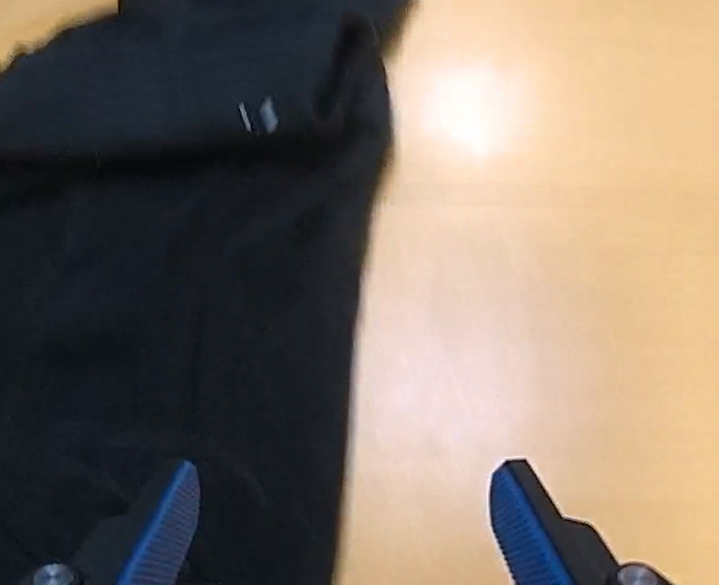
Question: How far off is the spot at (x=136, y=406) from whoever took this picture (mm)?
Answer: around 333 millimetres

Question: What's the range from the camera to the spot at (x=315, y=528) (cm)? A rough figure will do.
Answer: around 28 centimetres

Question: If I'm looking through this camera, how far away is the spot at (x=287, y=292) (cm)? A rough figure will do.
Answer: around 35 centimetres

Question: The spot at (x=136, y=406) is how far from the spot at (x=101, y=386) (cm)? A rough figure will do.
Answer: around 4 centimetres

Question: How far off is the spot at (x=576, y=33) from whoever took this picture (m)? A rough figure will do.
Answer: around 0.44 metres

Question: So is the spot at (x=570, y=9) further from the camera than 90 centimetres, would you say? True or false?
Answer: false

